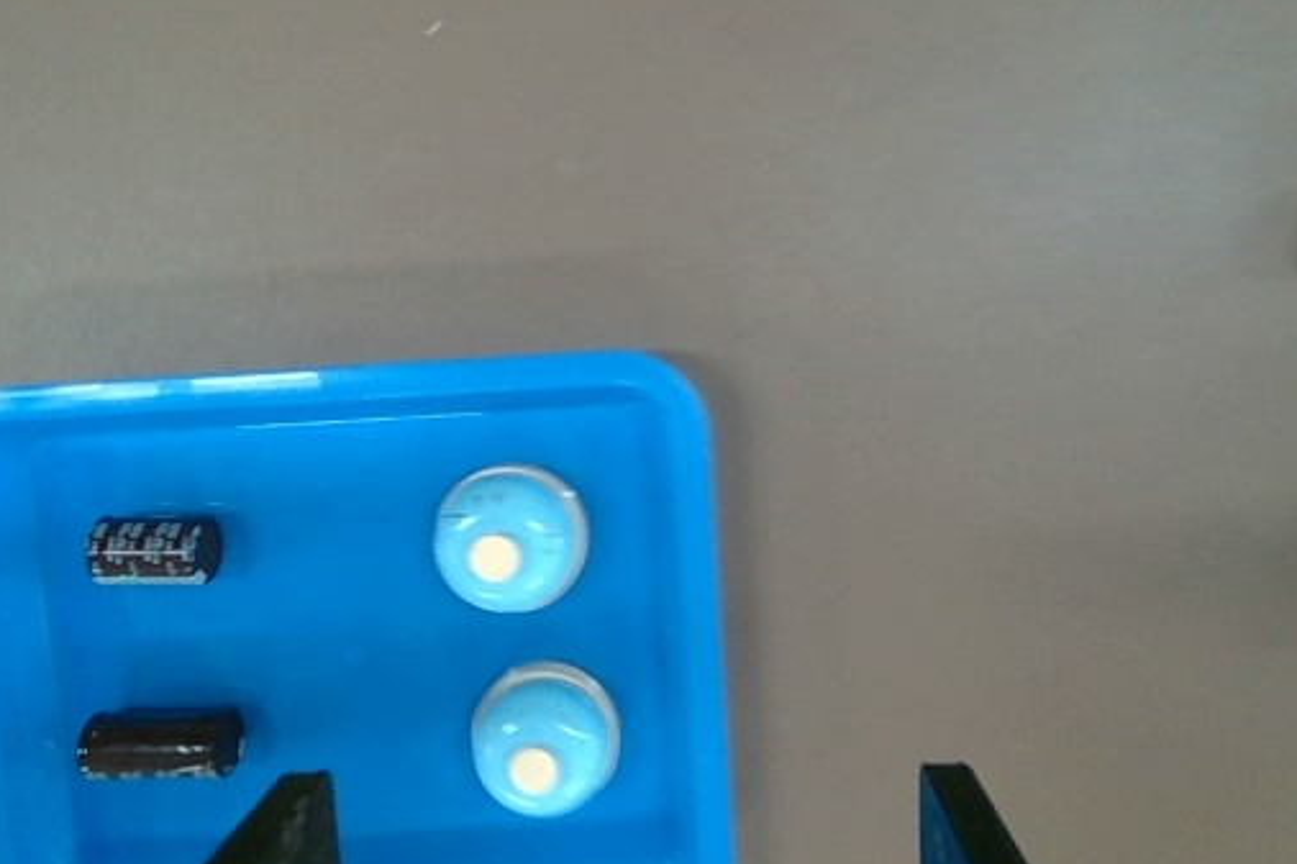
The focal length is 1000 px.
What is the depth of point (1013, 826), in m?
0.45
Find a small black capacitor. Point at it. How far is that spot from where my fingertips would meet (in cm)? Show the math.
Where the fingertips would meet: pixel (627, 785), depth ≈ 16.4 cm
Small black capacitor: pixel (132, 549), depth ≈ 41.6 cm
Forward = object depth - fingertip depth = 41.6 - 16.4 = 25.2 cm
Right of the fingertips ≈ -22.6 cm
Down from the fingertips ≈ -0.7 cm
Distance = √(forward² + right² + down²) = √(25.2² + (-22.6)² + (-0.7)²) = 33.9 cm
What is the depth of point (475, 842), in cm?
45.8
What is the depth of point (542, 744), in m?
0.41
